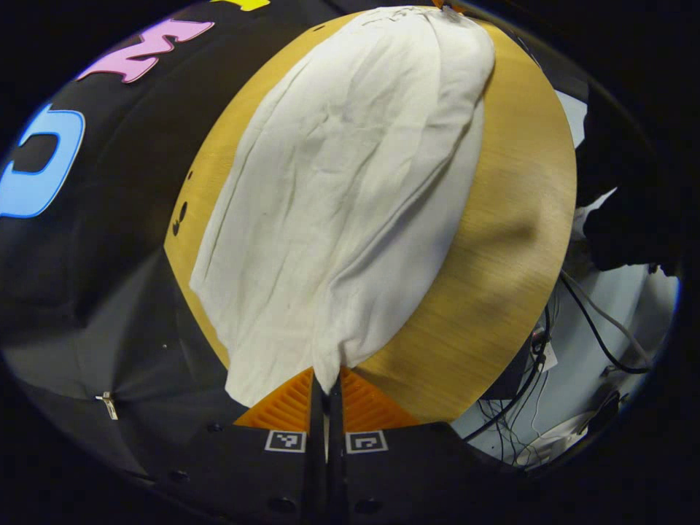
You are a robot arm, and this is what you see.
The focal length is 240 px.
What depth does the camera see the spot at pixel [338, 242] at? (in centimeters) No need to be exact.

Close to 16 centimeters.

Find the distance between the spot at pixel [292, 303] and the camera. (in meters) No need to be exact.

It's 0.18 meters away.

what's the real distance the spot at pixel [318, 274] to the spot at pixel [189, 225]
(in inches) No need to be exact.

About 15 inches apart.

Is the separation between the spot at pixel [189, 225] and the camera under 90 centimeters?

yep

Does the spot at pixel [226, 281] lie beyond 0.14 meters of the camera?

yep

